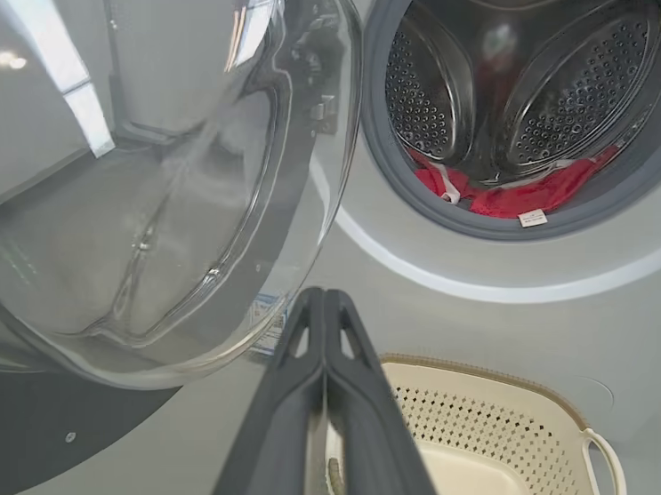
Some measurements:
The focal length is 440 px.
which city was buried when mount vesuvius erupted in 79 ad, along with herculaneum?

pompeii was buried in that eruption.

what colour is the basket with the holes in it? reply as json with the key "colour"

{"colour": "cream"}

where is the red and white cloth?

it's lying in the bottom of the metal drum.

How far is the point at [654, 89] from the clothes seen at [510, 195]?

About 157 millimeters apart.

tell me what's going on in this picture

a gripper is in front of an open front-loading washing machine with some fabric inside and a laundry basket below it.

